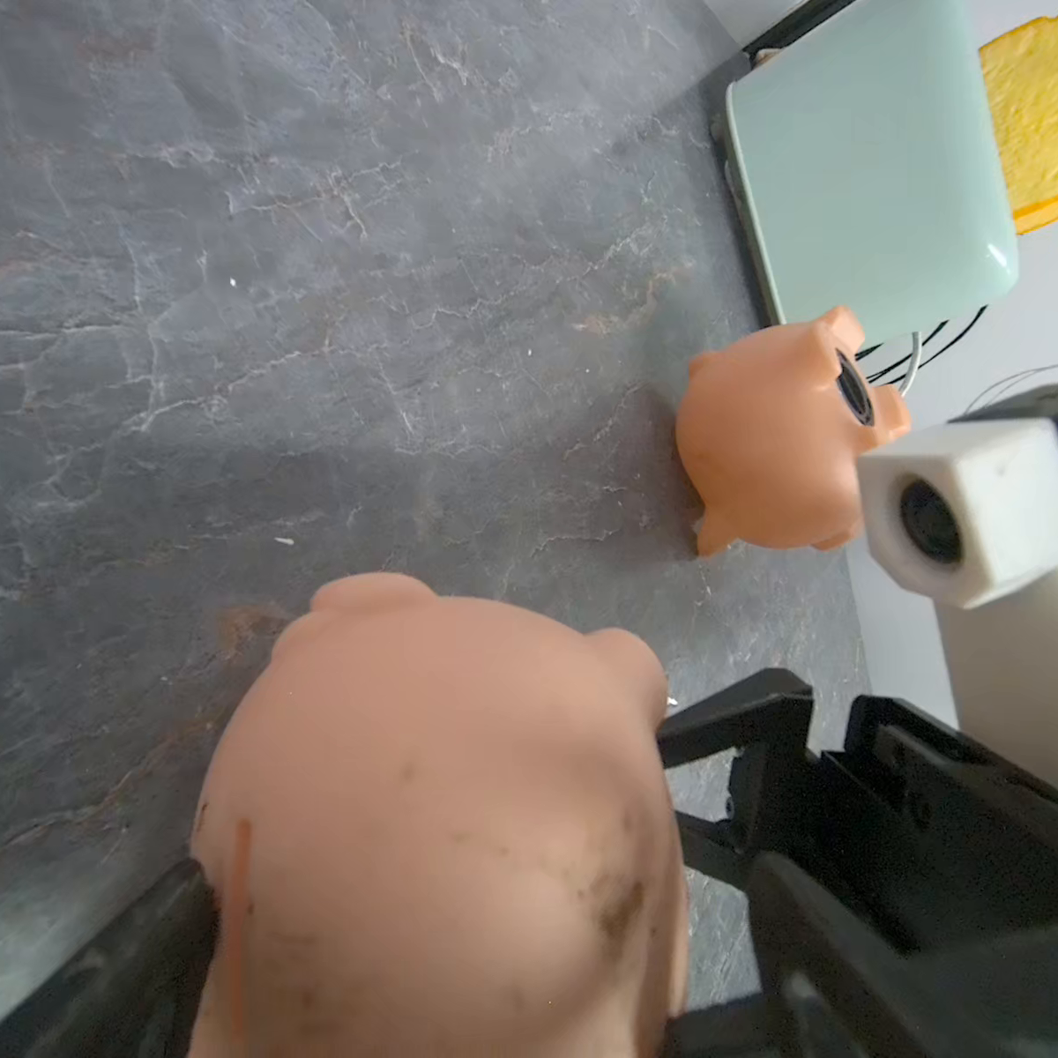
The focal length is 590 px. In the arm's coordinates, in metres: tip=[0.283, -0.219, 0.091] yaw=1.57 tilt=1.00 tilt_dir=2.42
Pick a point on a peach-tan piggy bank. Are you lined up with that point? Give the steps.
Peach-tan piggy bank: at (780, 413)
Going straight down, the gripper lands at: (479, 870)
Error right in the image ≈ 0.228 m
Error up in the image ≈ 0.147 m
Image right, in the arm's axes = (cos(yaw), sin(yaw)) = (cos(1.57), sin(1.57)) = (0.001, 1.000)
Image up, in the arm's axes = (-sin(yaw), cos(yaw)) = (-1.000, 0.001)
Move = error right × image right + error up × image up = 0.228 × (0.001, 1.000) + 0.147 × (-1.000, 0.001) = (-0.147, 0.228) m
New position = tip + move = (0.283, -0.219) + (-0.147, 0.228) = (0.136, 0.009) m
Length of the move = √((-0.147)² + 0.228²) = 0.271 m
Lined up (within 0.02 m)? 0.271 ≥ 0.02, so no
